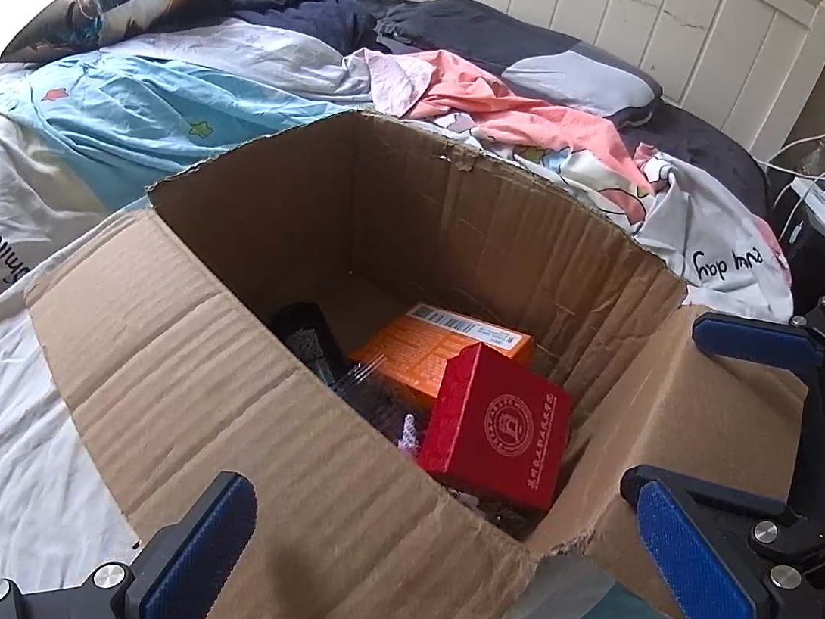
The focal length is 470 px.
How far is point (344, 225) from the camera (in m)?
0.343
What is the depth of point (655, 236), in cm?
49.0
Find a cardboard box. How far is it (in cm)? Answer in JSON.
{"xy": [365, 586], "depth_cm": 11.2}
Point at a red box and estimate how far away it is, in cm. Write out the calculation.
Pixel: (499, 422)
Edge pixels: (480, 496), (520, 365)
Span in the image = sqrt((520 - 480)^2 + (496 - 365)^2) = 137 px
True span ≈ 7.0 cm
Depth = focal length * true span / span in the image = 470 * 7.0 / 137 = 24.0 cm
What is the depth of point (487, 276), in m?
0.314
